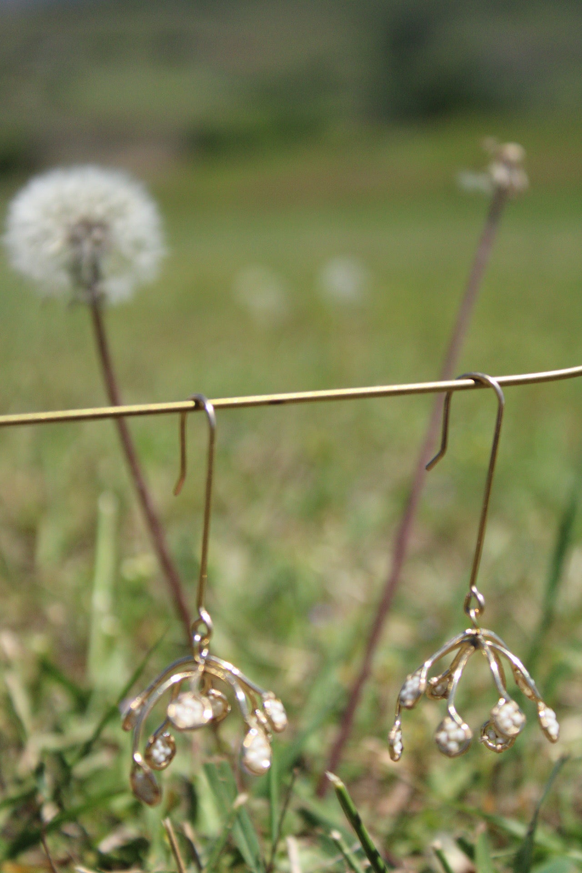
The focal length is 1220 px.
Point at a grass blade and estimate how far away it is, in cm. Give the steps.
Location: (117, 704)
Endpoints: (73, 765), (166, 632)
Apparent size = √((166 - 73)² + (765 - 632)²) = 162 px
Actual size ≈ 2.7 cm
Distance = focal length × actual size / apparent size = 1220 × 2.7 / 162 = 20.3 cm
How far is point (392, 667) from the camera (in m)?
0.26
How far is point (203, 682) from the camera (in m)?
0.16
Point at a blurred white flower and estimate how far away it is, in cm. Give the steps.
Location: (498, 170)
Endpoints: (461, 188), (524, 158)
Apparent size = √((524 - 461)² + (188 - 158)²) = 70 px
Actual size ≈ 1.2 cm
Distance = focal length × actual size / apparent size = 1220 × 1.2 / 70 = 20.9 cm
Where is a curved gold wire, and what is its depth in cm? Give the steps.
Location: (489, 483)
Endpoints: (474, 622), (476, 373)
Apparent size = √((476 - 474)² + (622 - 373)²) = 249 px
Actual size ≈ 3.2 cm
Distance = focal length × actual size / apparent size = 1220 × 3.2 / 249 = 15.7 cm
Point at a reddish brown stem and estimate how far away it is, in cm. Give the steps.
Location: (418, 482)
Endpoints: (322, 796), (501, 194)
Apparent size = √((501 - 322)² + (796 - 194)²) = 628 px
Actual size ≈ 10.8 cm
Distance = focal length × actual size / apparent size = 1220 × 10.8 / 628 = 21.0 cm
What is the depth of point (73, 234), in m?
0.21
